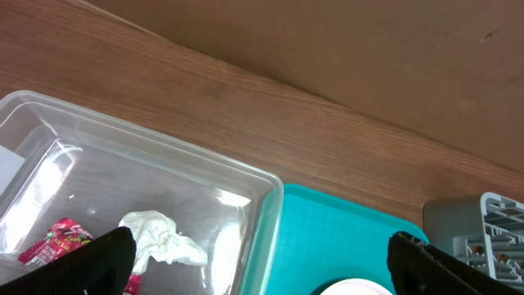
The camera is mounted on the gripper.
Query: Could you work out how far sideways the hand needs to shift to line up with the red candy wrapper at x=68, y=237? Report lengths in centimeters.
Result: left 22.5 centimeters
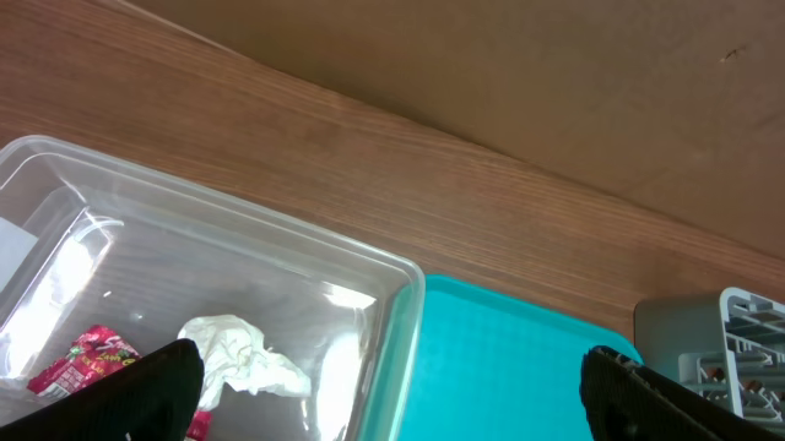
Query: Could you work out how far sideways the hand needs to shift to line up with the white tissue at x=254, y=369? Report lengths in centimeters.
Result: left 11.1 centimeters
